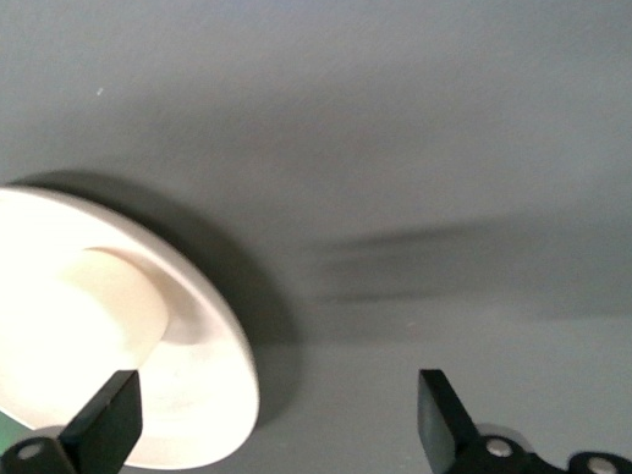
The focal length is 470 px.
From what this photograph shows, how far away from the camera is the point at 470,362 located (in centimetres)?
22.8

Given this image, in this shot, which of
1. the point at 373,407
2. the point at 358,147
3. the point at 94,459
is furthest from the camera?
the point at 373,407

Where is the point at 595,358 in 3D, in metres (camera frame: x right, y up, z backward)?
(0.123, -0.053, -0.212)

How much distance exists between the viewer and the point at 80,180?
207 millimetres

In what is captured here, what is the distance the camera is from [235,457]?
0.320m

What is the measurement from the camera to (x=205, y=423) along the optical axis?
27.2 cm

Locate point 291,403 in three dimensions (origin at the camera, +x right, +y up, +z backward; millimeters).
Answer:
(-14, -95, -274)

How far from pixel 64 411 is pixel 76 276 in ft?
0.467

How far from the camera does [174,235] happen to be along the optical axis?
0.710 ft

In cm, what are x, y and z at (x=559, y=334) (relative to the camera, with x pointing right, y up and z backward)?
(10.5, -4.2, -20.8)

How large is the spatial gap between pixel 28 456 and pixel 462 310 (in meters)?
0.167

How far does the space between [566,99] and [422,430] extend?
11.4 cm

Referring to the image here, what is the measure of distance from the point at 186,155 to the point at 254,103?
0.128 ft

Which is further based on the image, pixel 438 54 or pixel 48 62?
pixel 48 62

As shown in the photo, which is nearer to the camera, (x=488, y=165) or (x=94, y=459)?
(x=94, y=459)

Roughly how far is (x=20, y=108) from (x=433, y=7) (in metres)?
0.167

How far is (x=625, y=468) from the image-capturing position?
3.85 inches

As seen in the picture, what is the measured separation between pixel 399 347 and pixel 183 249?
113 millimetres

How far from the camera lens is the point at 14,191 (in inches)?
7.21

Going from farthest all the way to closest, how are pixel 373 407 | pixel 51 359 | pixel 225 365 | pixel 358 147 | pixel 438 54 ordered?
1. pixel 51 359
2. pixel 373 407
3. pixel 225 365
4. pixel 358 147
5. pixel 438 54

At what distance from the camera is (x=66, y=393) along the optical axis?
29.8 cm

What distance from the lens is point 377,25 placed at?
14.8 centimetres

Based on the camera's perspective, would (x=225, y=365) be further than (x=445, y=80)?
Yes
